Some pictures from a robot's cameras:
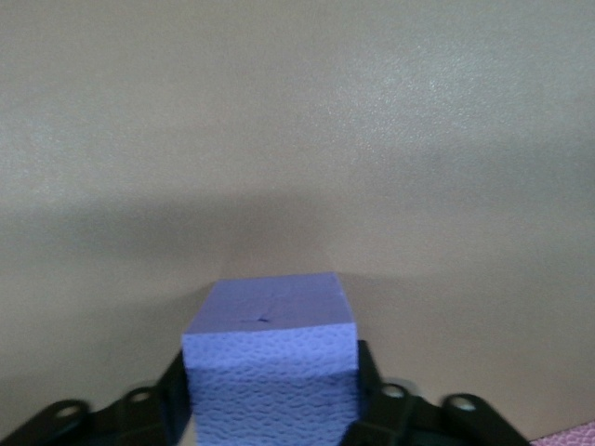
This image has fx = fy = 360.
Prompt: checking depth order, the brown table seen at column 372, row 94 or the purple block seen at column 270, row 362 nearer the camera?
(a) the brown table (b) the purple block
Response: b

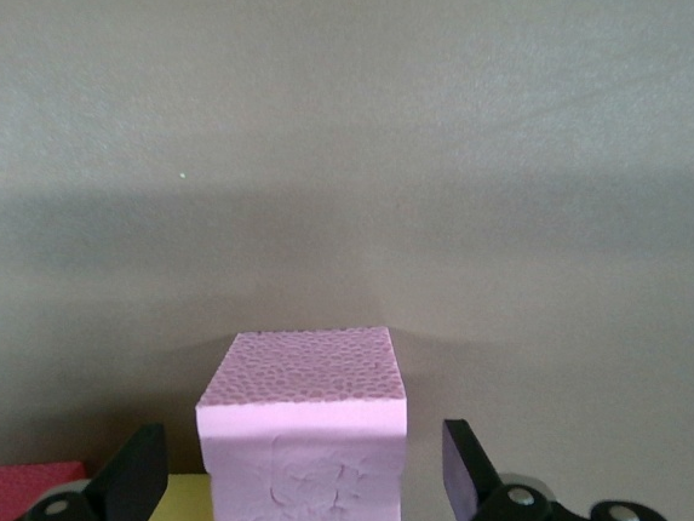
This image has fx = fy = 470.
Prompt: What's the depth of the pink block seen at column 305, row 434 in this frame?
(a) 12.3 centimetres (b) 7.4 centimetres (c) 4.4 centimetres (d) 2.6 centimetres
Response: a

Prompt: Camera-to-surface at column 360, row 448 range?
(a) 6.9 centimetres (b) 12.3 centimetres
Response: b

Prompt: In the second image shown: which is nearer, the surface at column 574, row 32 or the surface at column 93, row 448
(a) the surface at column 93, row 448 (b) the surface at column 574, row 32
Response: b

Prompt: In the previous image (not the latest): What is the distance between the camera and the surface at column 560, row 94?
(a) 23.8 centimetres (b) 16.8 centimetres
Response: b

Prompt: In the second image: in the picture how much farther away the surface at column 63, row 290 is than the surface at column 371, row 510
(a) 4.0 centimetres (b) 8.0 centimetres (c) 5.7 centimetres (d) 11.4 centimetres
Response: c

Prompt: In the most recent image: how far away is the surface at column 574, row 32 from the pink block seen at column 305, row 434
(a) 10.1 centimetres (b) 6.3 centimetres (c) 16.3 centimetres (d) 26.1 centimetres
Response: c

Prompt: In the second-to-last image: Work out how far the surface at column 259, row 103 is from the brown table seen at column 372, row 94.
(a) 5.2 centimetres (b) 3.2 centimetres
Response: a

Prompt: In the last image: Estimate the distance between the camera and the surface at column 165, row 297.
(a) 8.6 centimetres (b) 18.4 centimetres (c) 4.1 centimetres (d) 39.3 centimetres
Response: b

